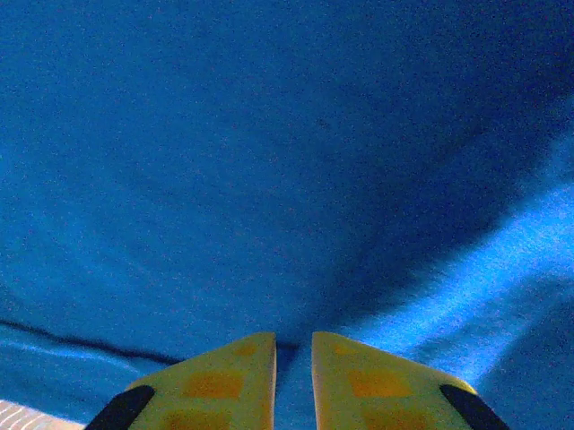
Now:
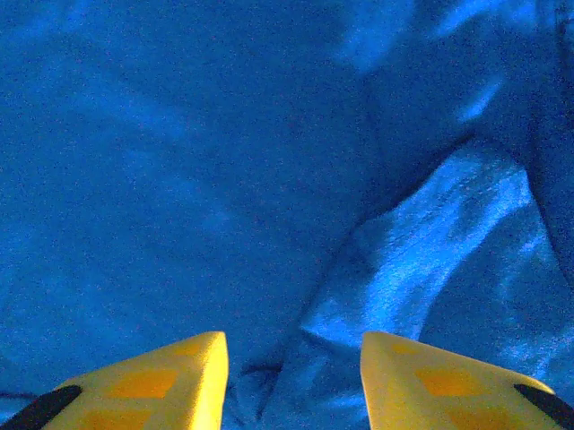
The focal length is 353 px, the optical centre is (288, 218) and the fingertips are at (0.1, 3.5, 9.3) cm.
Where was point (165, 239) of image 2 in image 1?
[153, 170]
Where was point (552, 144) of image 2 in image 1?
out of view
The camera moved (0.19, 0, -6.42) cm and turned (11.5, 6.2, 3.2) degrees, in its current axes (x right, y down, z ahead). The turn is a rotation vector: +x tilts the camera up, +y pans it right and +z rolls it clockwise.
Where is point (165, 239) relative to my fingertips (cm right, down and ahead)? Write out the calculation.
In image 1: (153, 170)
Lens distortion: small
With the camera's turn undone = (153, 170) rotated by (-11.5, -6.2, -3.2) degrees = (107, 250)
Shift in x = 107 - 165 = -58 px
Pixels from centre = 107 - 288 = -181 px
Depth = (focal length * move right - pixels from centre * move ahead) / shift = (353 * 0.19 - (-181) * (-6.42)) / (-58) = (67.07 - 1162.02) / (-58) = -1094.95 / (-58) = 18.9 cm
Right of the camera = (x - centre x) * depth / focal length = (165 - 288) * 18.9 / 353 = -6.6 cm
Down from the camera = (y - centre y) * depth / focal length = (239 - 218) * 18.9 / 353 = 1.1 cm
Offset = (right, down, depth) - fingertips = (-6.6, 1.1, 18.9) - (0.1, 3.5, 9.3) = (-6.7, -2.4, 9.6) cm
Is that point where the fingertips would close? no
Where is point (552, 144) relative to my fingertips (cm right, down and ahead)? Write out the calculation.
In image 1: out of view, so can't triangulate
Depth by eye: about 12.1 cm
Right of the camera: about 9.2 cm
Down from the camera: about -2.6 cm
Offset = (right, down, depth) - fingertips = (9.2, -2.6, 12.1) - (0.1, 3.5, 9.3) = (9.1, -6.1, 2.8) cm
Is that point where the fingertips would close? no
